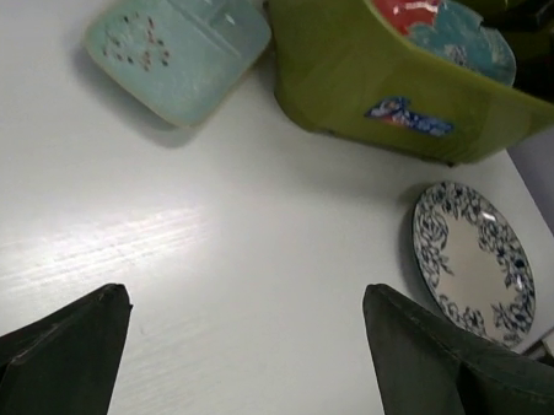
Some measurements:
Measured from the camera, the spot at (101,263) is 14.4 inches away.
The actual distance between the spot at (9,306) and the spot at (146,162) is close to 6.5 inches.
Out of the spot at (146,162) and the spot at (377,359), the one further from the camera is the spot at (146,162).
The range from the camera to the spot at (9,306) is 12.6 inches.
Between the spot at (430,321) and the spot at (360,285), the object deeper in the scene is the spot at (360,285).
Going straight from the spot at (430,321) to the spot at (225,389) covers 12.0 inches.
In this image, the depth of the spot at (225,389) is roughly 14.8 inches.
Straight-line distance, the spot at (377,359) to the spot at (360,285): 14.6 inches.
